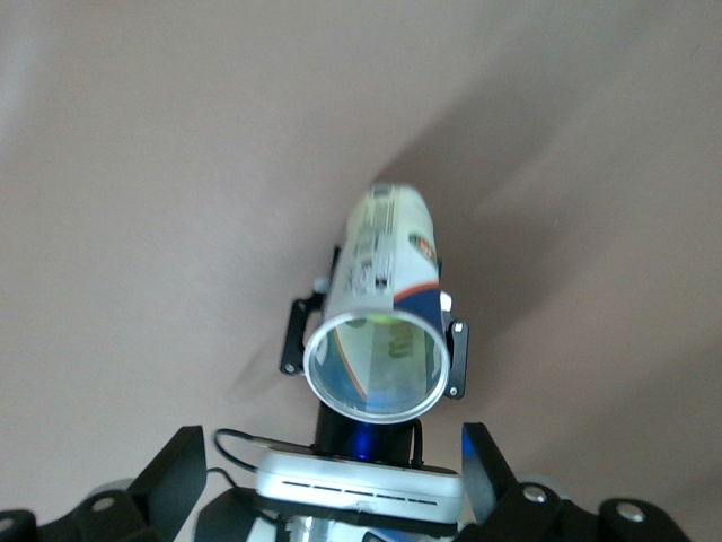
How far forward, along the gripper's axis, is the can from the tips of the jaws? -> 4.8 centimetres
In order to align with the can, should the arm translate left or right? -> Right
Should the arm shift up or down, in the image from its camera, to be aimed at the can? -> Up
